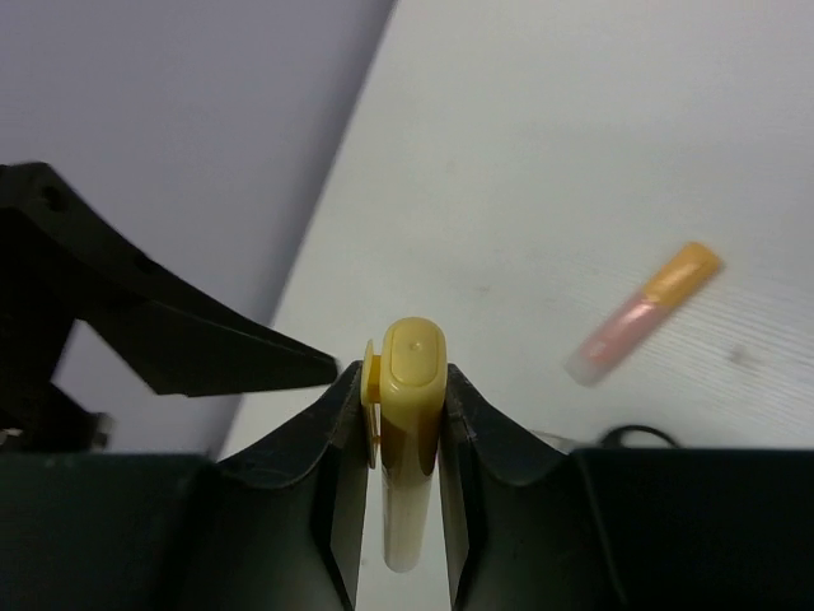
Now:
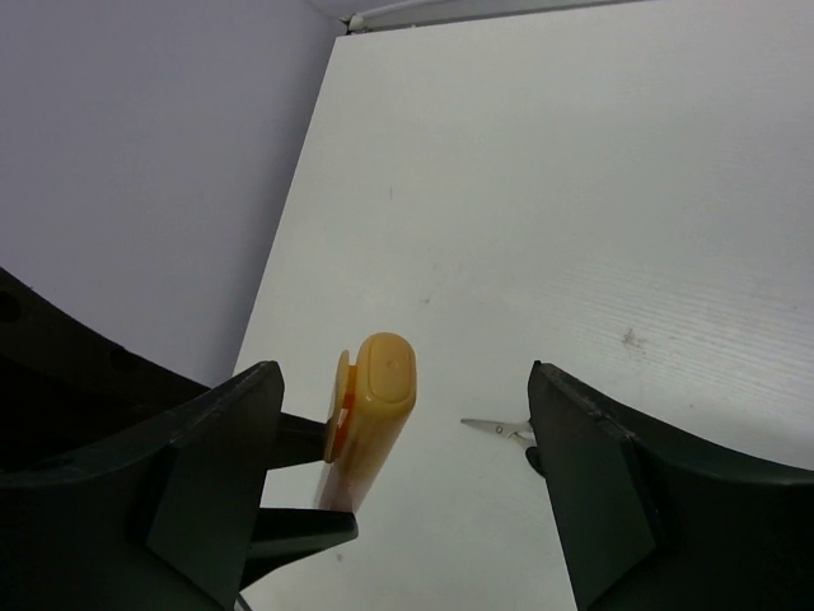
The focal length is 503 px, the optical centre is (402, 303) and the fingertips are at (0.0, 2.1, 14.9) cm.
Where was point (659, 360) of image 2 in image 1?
[777, 387]
